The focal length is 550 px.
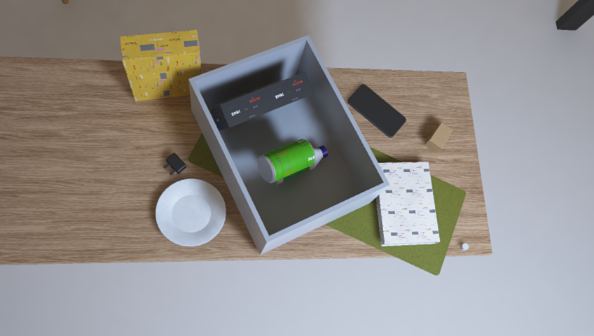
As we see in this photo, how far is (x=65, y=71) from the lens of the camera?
134.7 centimetres

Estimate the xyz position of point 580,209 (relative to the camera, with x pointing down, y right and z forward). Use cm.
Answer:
(19.0, 129.4, 249.3)

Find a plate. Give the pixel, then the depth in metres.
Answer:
[190, 212], 1.283 metres

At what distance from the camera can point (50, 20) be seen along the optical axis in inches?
94.37

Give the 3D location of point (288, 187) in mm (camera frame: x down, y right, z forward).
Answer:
(49, -21, 1335)

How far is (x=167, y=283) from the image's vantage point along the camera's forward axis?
2135 mm

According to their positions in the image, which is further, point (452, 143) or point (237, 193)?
point (452, 143)

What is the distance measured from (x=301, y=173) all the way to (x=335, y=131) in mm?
135

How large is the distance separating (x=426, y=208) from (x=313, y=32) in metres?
1.453

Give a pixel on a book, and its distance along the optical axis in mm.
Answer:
[407,206], 1337 mm

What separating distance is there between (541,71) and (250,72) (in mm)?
1937

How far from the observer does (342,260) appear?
226.4cm

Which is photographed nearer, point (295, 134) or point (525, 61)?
point (295, 134)

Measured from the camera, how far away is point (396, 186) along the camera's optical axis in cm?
134.8

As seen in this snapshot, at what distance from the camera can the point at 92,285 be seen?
209.3 centimetres

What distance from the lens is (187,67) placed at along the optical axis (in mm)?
1235

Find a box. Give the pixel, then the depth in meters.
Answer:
[161,63], 1.196 meters

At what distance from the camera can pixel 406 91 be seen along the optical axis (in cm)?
146.9

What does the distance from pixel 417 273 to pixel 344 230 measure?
1.083 metres

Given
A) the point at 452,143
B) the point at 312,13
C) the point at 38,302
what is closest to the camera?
the point at 452,143
